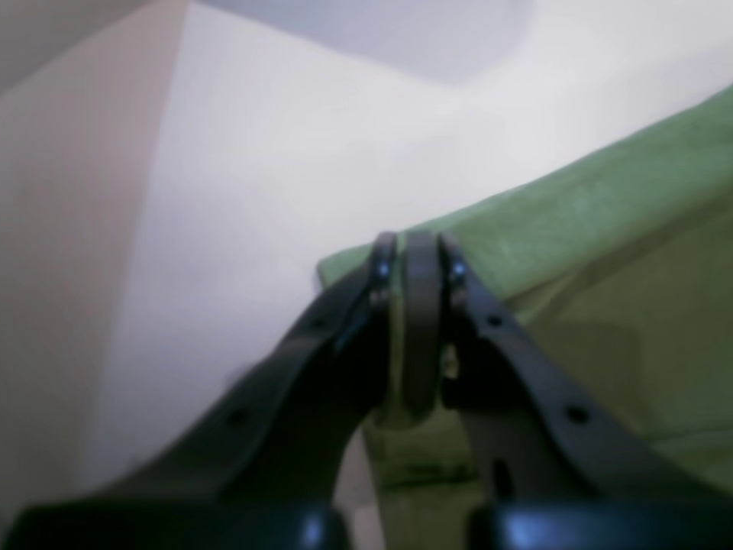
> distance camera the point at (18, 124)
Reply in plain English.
The photo places the point at (18, 124) at a depth of 25.9 cm.
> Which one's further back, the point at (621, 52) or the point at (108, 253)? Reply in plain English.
Given the point at (621, 52) and the point at (108, 253), the farther one from the lens is the point at (108, 253).
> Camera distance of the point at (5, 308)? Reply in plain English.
The photo places the point at (5, 308) at a depth of 26.5 cm.
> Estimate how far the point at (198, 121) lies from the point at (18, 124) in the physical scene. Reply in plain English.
From the point at (18, 124) to the point at (198, 121) it is 11.1 cm.
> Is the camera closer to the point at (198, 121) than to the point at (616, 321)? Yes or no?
no
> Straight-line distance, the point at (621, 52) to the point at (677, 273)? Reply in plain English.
The point at (621, 52) and the point at (677, 273) are 11.2 cm apart.
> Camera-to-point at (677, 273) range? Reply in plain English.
The z-distance from the camera to the point at (677, 273) is 17.6 cm.
